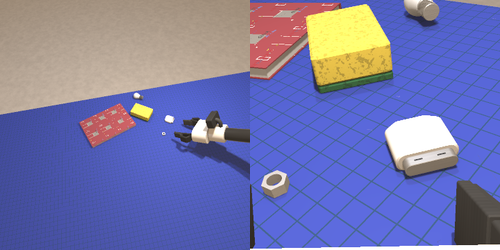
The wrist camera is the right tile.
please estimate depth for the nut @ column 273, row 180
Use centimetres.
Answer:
In camera coordinates, the nut @ column 273, row 180 has a depth of 19.4 centimetres.
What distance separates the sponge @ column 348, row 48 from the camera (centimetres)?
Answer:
The depth of the sponge @ column 348, row 48 is 25.1 centimetres.
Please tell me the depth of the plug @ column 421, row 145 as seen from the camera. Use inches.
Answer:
The range from the camera to the plug @ column 421, row 145 is 7.4 inches.
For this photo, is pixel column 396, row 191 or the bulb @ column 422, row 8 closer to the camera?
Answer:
Between pixel column 396, row 191 and the bulb @ column 422, row 8, the one closer to the camera is pixel column 396, row 191.
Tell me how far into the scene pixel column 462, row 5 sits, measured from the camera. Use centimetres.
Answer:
From the lens, pixel column 462, row 5 is about 37.0 centimetres away.
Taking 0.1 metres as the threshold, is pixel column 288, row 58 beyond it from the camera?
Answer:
Yes.
